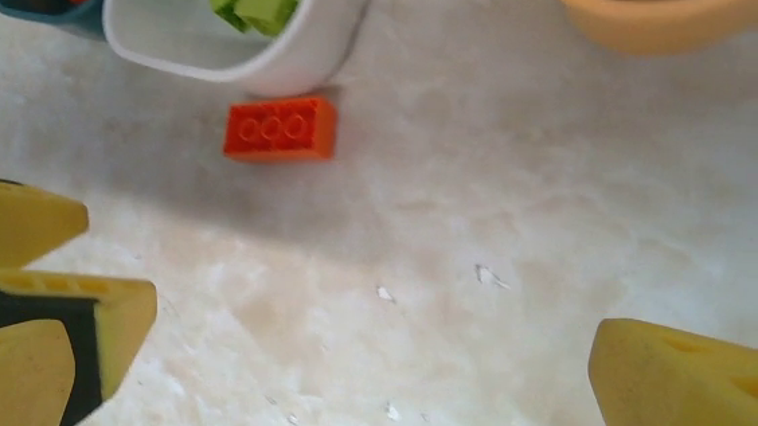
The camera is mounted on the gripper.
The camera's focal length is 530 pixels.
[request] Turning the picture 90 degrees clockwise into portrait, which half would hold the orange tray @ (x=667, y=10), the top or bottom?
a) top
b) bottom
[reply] b)
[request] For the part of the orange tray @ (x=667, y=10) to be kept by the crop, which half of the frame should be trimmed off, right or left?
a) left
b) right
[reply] a)
